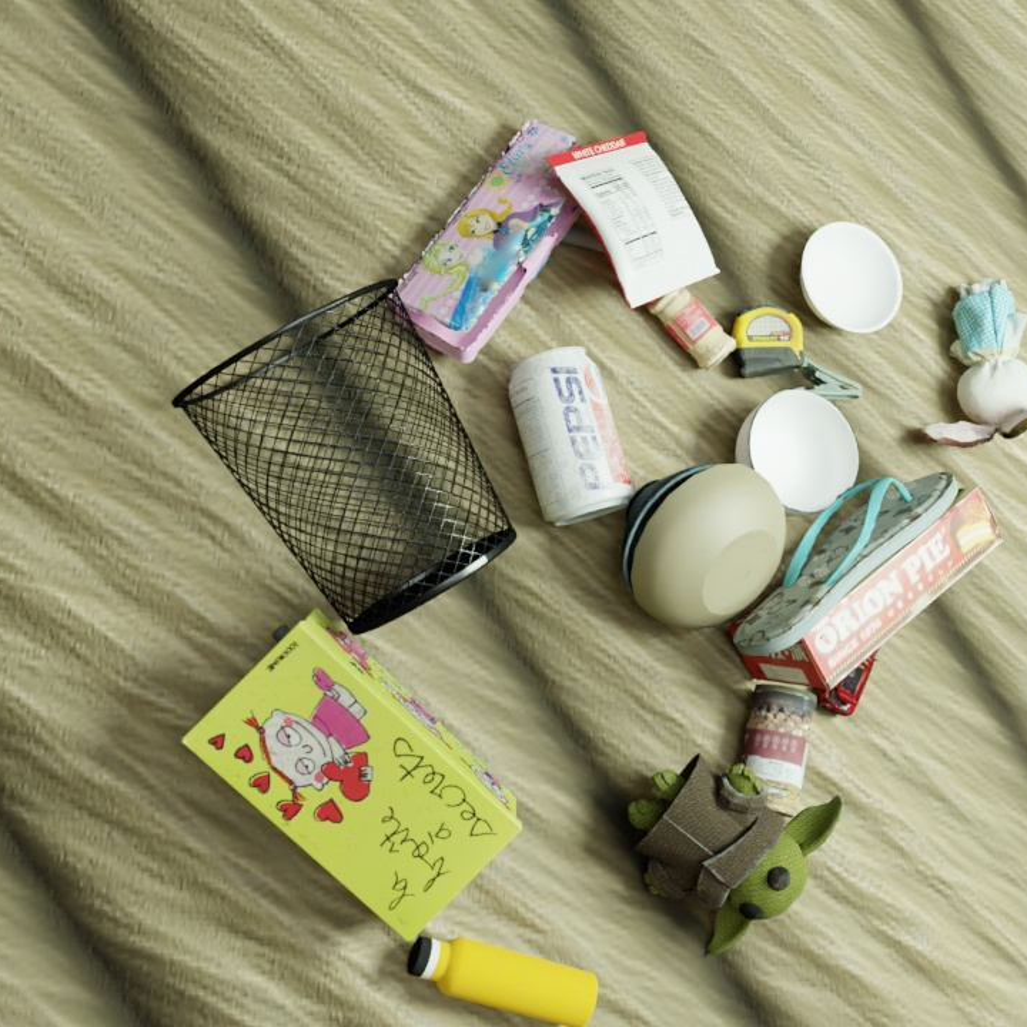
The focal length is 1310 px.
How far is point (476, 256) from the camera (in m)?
1.082
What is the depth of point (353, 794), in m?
0.912
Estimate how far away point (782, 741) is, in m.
1.098
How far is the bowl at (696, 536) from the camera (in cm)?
109.2
